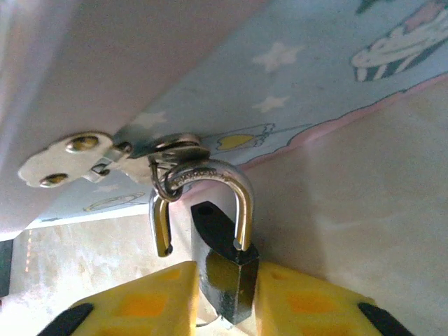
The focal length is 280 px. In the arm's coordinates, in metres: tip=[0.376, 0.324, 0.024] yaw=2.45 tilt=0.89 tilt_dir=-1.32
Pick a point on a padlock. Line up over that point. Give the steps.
Padlock: pixel (225, 268)
Spot straight below the gripper: (225, 274)
Gap right in the image ≈ 0.008 m
Gap up in the image ≈ 0.005 m
Image right, in the arm's axes = (cos(yaw), sin(yaw)) = (cos(2.45), sin(2.45)) = (-0.770, 0.638)
Image up, in the arm's axes = (-sin(yaw), cos(yaw)) = (-0.638, -0.770)
Move = gap right * image right + gap up * image up = 0.008 * (-0.770, 0.638) + 0.005 * (-0.638, -0.770) = (-0.009, 0.001) m
New position = tip + move = (0.376, 0.324) + (-0.009, 0.001) = (0.367, 0.325) m
Distance to move = sqrt((-0.009)^2 + 0.001^2) = 0.009 m
Lined up before the move (within 0.02 m)? 0.009 < 0.02, so yes
